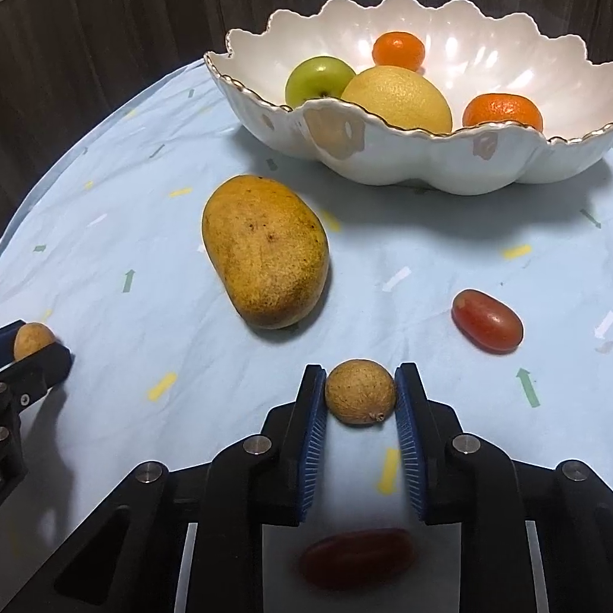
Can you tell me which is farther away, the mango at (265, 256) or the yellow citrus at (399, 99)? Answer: The yellow citrus
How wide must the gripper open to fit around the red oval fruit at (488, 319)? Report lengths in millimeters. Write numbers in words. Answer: Eighteen millimetres
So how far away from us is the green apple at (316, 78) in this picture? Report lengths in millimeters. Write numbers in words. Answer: One hundred ninety-two millimetres
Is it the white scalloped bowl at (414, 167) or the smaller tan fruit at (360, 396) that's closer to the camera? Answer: The smaller tan fruit
